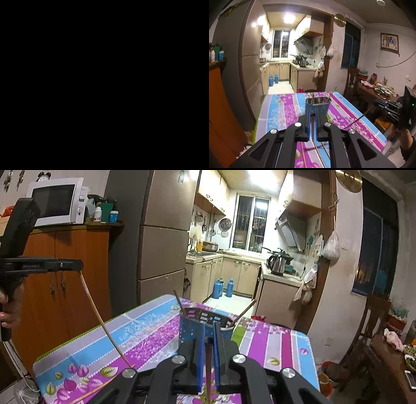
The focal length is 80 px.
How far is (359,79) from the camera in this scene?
1.98 m

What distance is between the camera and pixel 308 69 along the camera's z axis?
1.80 m

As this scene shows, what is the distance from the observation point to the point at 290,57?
333.1 cm

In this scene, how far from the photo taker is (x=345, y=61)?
6.121ft

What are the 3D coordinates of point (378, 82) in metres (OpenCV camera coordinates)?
(1.628, -0.128, 1.442)

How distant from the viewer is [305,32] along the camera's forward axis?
163.5 cm

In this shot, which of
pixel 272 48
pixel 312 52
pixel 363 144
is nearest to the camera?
pixel 363 144

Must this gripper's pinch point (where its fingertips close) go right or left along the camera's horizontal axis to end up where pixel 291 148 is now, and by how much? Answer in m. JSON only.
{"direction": "left", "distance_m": 0.017}

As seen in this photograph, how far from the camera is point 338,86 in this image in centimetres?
200.1

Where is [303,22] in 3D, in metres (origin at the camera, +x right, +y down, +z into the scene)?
(-0.246, -1.917, 1.723)

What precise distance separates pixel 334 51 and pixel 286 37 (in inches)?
102.28

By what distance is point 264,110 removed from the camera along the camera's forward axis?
0.49 metres

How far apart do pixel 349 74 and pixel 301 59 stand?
1330 mm

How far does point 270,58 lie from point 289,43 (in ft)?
3.51

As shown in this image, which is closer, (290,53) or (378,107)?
(378,107)

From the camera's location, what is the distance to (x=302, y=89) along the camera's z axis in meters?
1.89

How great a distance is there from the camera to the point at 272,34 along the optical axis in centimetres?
251.5

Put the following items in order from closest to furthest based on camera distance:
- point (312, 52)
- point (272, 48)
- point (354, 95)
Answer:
1. point (354, 95)
2. point (312, 52)
3. point (272, 48)

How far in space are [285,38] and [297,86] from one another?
2.56 meters

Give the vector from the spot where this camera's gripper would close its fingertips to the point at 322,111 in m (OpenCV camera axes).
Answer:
(0.060, 0.101, 0.319)

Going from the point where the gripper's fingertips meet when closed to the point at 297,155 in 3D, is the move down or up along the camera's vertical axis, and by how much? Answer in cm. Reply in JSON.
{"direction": "down", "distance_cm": 26.6}

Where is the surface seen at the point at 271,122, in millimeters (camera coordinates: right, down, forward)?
(-246, 212, 406)

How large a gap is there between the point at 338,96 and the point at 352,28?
213.7cm

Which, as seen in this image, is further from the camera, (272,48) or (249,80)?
(272,48)

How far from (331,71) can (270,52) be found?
8.910 feet

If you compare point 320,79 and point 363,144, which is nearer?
point 363,144

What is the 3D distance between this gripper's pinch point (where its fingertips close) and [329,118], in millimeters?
435
